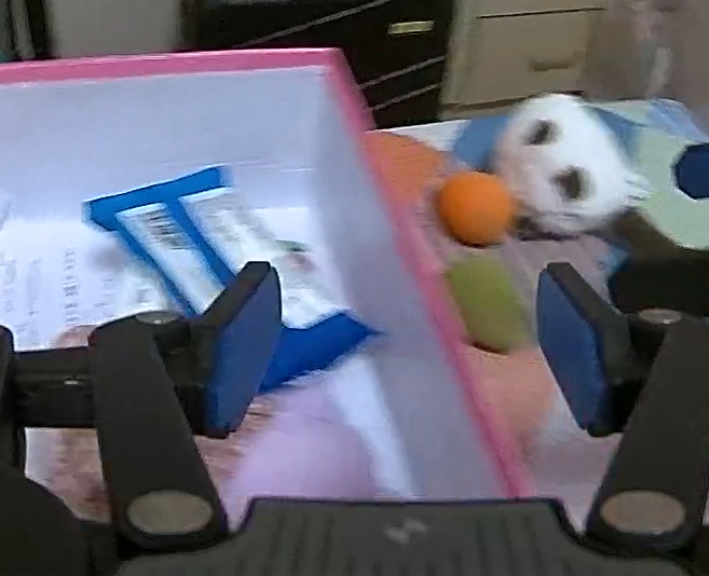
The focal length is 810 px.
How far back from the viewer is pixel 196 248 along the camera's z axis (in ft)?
1.194

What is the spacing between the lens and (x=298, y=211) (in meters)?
0.465

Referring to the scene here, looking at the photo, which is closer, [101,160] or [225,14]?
[101,160]

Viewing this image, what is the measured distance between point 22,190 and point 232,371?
13.46 inches

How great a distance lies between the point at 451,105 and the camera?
1.435 meters

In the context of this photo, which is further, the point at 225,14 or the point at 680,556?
the point at 225,14

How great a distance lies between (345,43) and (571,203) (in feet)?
2.002

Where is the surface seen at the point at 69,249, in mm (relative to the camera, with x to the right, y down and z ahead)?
(-157, -16, 428)

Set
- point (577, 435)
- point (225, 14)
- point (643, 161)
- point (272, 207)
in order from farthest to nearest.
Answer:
point (225, 14), point (643, 161), point (272, 207), point (577, 435)

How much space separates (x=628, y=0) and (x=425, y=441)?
1.222 metres

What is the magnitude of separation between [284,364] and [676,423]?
0.272 meters

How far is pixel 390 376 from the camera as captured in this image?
363mm

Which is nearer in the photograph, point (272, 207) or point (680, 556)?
point (680, 556)

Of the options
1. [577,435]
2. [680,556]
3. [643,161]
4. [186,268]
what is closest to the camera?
[680,556]

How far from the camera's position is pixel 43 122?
1.273 feet

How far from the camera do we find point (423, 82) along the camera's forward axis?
1.049 meters

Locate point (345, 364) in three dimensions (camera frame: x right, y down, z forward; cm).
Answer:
(-0.4, 3.7, 38.6)

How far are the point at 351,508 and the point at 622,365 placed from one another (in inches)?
2.23

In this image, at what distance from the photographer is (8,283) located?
0.408m

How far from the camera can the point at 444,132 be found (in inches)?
21.24

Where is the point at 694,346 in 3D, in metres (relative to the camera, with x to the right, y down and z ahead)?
(0.042, 0.009, 0.096)

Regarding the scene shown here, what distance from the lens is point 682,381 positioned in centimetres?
8.7

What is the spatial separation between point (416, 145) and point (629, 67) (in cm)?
97.0
